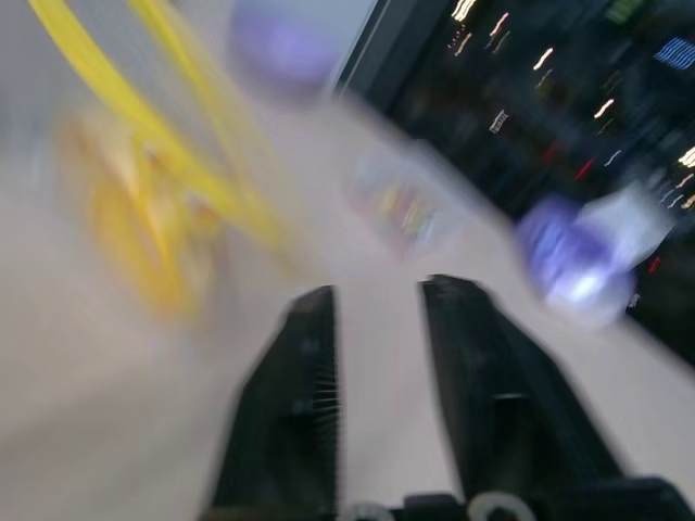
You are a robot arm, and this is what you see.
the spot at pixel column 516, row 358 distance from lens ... 6.9 cm
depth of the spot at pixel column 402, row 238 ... 35.8 cm
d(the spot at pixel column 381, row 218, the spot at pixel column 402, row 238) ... 2.4 cm
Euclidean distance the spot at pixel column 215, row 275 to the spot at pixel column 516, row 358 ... 17.8 cm
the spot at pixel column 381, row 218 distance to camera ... 36.0 cm
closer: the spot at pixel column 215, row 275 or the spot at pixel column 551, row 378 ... The spot at pixel column 551, row 378
